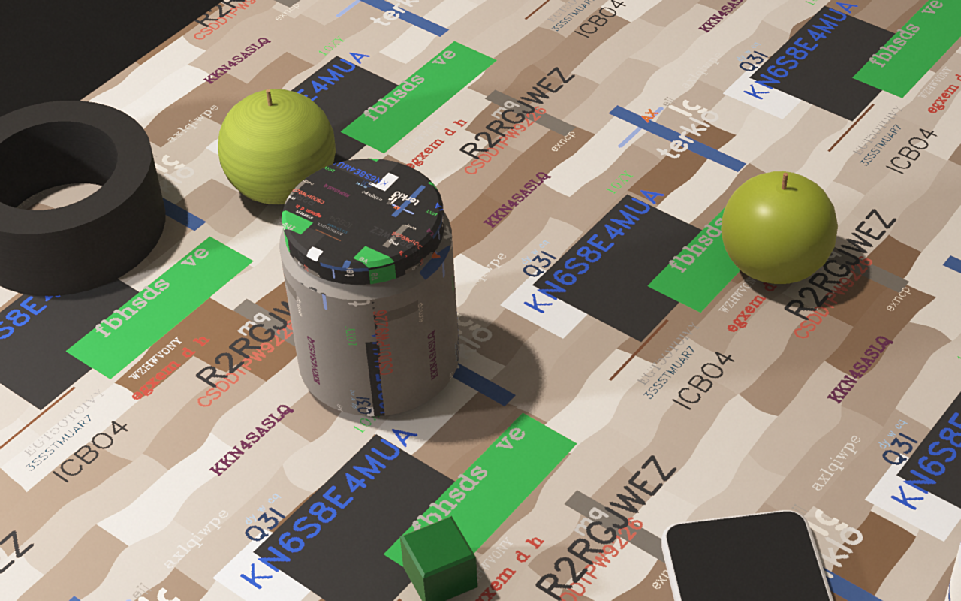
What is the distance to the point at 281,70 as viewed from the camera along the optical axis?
1112 mm

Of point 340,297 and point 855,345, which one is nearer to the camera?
point 340,297

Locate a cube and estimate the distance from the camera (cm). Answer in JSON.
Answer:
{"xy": [439, 561], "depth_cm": 80.6}

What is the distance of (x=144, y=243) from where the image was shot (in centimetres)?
98.8

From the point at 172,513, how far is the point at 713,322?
1.002 ft

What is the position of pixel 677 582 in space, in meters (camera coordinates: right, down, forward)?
(0.093, 0.132, 0.816)

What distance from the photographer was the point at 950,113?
105.9 centimetres

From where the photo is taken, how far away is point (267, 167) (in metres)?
0.980

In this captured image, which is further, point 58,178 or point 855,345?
point 58,178

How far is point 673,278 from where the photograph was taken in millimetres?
969

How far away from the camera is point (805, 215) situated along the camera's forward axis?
36.36 inches

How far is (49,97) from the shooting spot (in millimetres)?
2458

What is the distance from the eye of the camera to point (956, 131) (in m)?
1.047

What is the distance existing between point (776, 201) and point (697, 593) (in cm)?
22.8

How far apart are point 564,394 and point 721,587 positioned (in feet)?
0.482

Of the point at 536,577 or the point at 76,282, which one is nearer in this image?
the point at 536,577

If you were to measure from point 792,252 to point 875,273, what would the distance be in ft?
0.225

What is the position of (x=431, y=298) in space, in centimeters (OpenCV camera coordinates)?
(-2.4, -0.1, 85.7)
